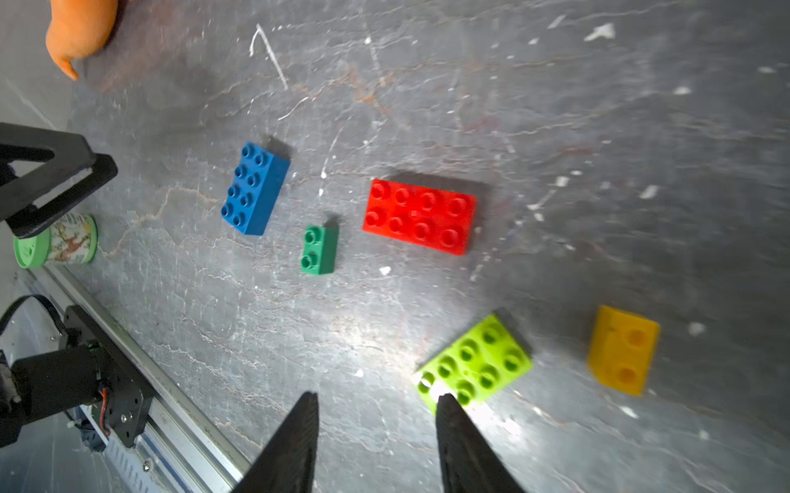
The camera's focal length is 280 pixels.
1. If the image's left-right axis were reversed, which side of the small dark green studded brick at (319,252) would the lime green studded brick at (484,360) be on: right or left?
left
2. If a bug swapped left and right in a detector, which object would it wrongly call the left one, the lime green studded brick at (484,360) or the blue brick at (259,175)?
the lime green studded brick
